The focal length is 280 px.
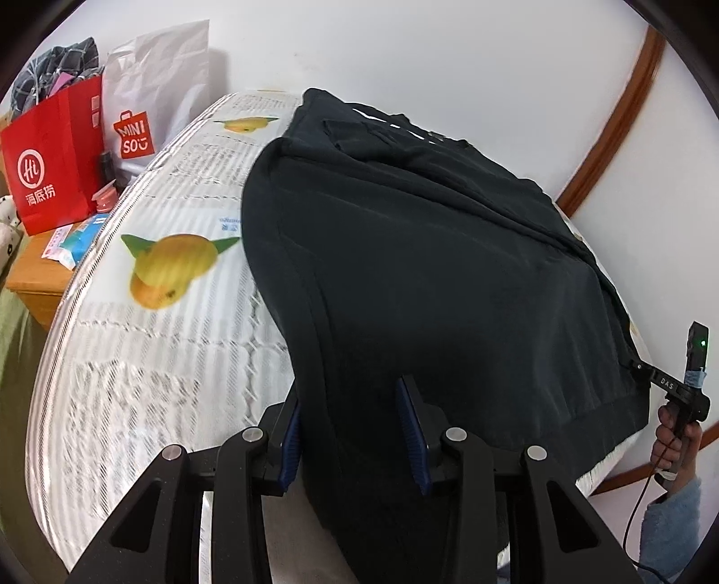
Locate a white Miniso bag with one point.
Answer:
(148,95)

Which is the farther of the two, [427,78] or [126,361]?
[427,78]

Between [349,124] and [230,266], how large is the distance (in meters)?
0.242

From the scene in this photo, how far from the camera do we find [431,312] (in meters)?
0.165

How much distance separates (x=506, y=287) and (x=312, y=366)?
0.184m

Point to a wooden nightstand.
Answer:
(34,279)

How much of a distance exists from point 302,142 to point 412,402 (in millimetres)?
243

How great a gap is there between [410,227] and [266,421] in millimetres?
183

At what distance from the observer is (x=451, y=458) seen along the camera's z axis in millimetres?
68

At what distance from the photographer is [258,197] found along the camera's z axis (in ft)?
0.562

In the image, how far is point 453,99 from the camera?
455mm

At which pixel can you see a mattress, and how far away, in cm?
[171, 351], 11.0 cm

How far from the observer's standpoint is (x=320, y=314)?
0.437 ft

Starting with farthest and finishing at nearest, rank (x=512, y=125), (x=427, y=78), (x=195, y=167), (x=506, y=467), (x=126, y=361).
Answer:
(x=512, y=125), (x=427, y=78), (x=195, y=167), (x=126, y=361), (x=506, y=467)

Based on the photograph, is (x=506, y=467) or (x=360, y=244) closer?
(x=506, y=467)

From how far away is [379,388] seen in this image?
0.407 ft

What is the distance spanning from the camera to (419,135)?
0.379 m

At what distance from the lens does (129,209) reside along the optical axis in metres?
0.150

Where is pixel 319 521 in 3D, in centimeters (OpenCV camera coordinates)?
(-1.5, 8.6, 8.7)

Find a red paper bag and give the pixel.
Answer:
(52, 157)

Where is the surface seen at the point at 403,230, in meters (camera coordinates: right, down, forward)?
(0.036, -0.063, 0.208)
